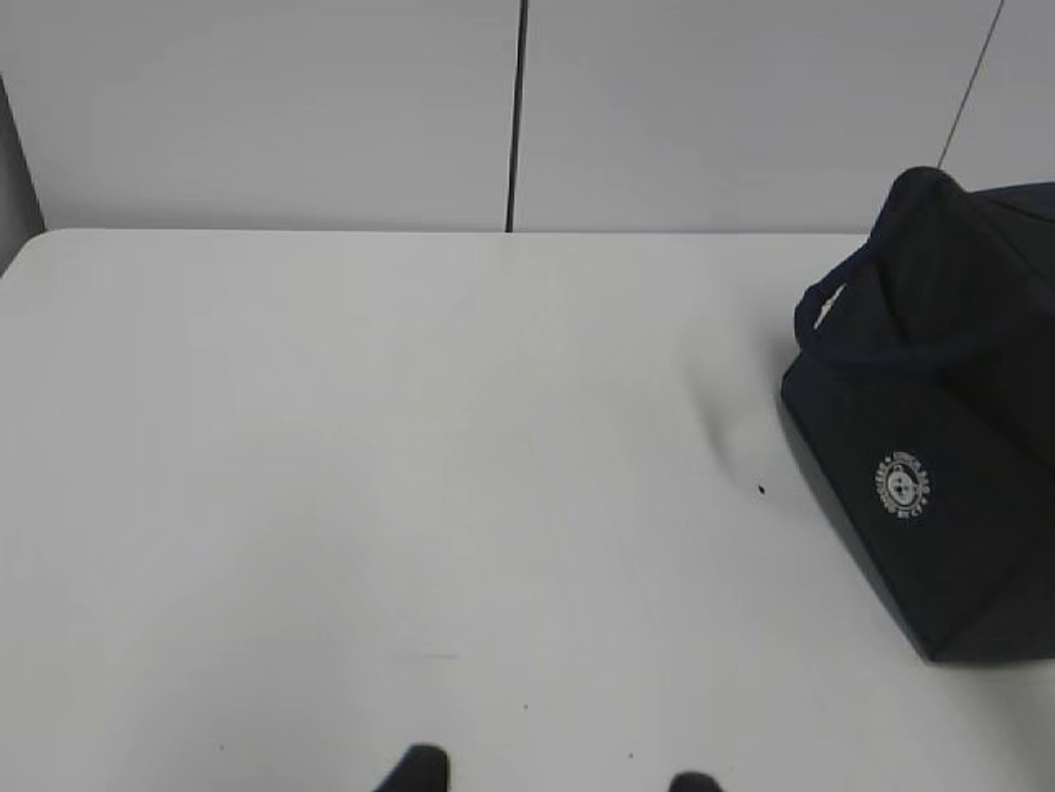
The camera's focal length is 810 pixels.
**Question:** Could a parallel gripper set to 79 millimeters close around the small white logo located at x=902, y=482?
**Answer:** yes

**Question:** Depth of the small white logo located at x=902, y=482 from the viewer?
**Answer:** approximately 41.7 centimeters

